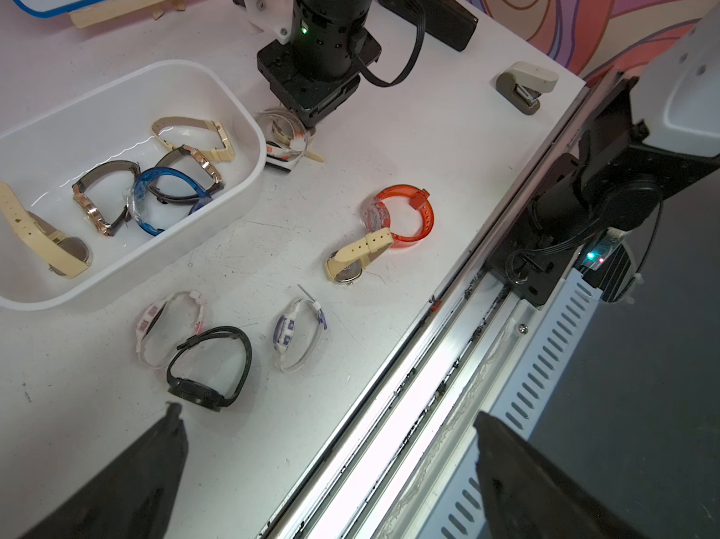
Question: Which direction, right or left, do you sweep the orange translucent watch at pixel (406, 214) to get it closer to the gripper, as the camera sees it?
Answer: Left

Question: If a gripper meant to grasp the leftmost of the orange translucent watch at pixel (406, 214) or the white-and-pink watch at pixel (166, 323) in the image slipped onto the other one, which did it end up grasping?
Answer: The orange translucent watch

Question: Which side of the gripper, from the camera's view, would an incorrect description put the cream strap watch at pixel (39, 235) on, left or right?
Answer: Right

Question: Trimming one side off the image so that the cream strap watch at pixel (39, 235) stays in, which side goes, the left or right?
Answer: Right

Question: Would a small pan to the left move the white-and-pink watch at pixel (166, 323) closer to the edge of the picture?
Answer: No

Question: If a spotlight crossed the photo starting at the right edge, would it light the blue translucent watch at pixel (162, 206) before or after lighting the centre?
Answer: After

